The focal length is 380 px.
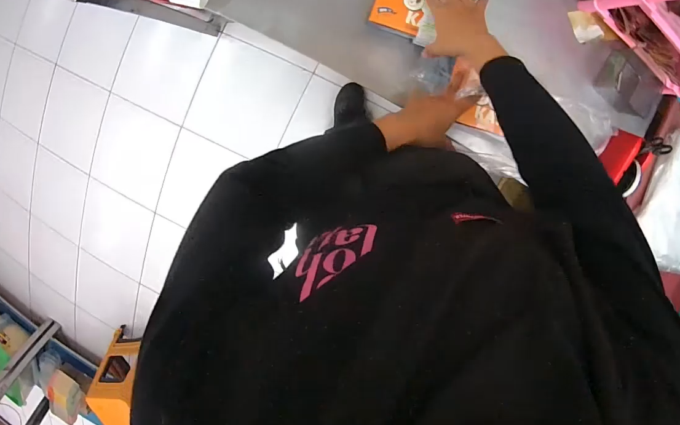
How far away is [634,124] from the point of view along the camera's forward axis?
589mm

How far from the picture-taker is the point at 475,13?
1.481 feet

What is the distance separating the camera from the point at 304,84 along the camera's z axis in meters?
1.387

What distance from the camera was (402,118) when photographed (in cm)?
46.3

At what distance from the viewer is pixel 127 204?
5.054 feet

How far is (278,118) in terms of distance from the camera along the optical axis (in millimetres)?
1431

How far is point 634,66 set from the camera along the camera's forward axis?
0.574 m

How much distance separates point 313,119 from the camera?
1422mm

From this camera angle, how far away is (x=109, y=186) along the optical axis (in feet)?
5.008

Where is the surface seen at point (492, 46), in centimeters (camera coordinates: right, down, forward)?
(20.0, -22.6, 44.5)
